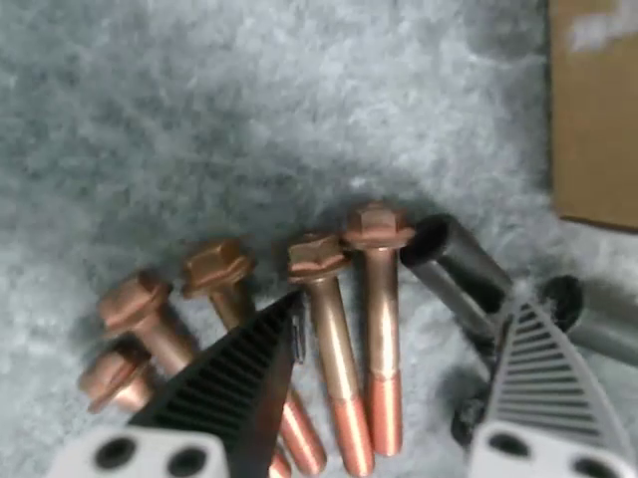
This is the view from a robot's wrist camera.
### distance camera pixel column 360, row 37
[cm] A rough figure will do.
11

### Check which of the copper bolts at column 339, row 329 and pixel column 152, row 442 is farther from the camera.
copper bolts at column 339, row 329

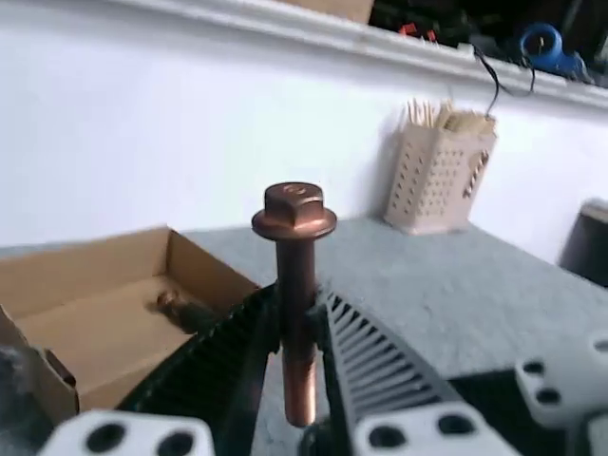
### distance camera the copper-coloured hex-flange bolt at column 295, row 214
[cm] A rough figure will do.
10

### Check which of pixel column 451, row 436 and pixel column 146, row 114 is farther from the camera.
pixel column 146, row 114

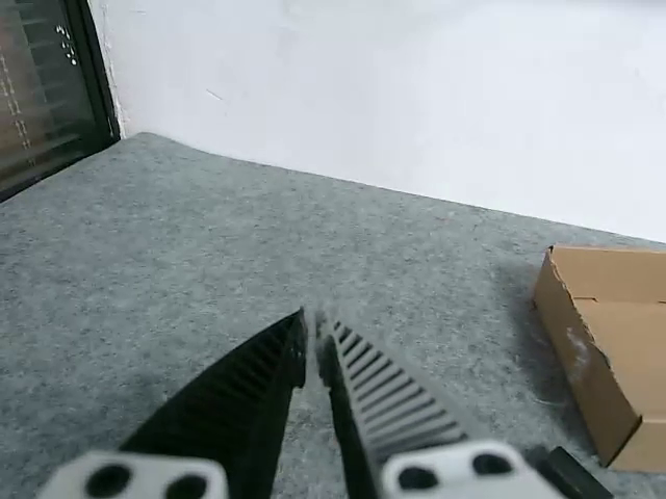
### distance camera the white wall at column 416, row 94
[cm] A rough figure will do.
46

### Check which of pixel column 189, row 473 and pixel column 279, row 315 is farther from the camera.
pixel column 279, row 315

